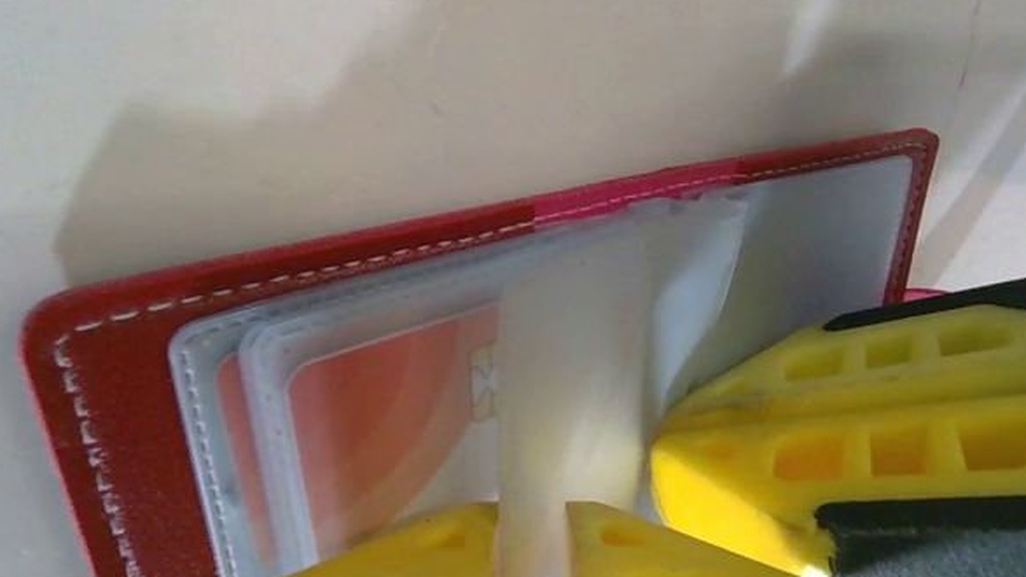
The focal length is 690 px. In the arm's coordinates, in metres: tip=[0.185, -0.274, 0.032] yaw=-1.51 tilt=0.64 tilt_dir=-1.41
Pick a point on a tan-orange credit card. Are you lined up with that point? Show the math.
Tan-orange credit card: at (390, 422)
Where the gripper would land if it went straight down: (508, 513)
Offset right in the image ≈ -0.016 m
Offset up in the image ≈ 0.021 m
Image right, in the arm's axes = (cos(yaw), sin(yaw)) = (cos(-1.51), sin(-1.51)) = (0.061, -0.998)
Image up, in the arm's axes = (-sin(yaw), cos(yaw)) = (0.998, 0.061)
Move = offset right · image right + offset up · image up = -0.016 · (0.061, -0.998) + 0.021 · (0.998, 0.061) = (0.020, 0.017) m
Target = tip + move = (0.185, -0.274) + (0.020, 0.017) = (0.205, -0.257) m
Distance to move = √(0.020² + 0.017²) = 0.026 m
Lined up (within 0.02 m)? 0.026 ≥ 0.02, so no
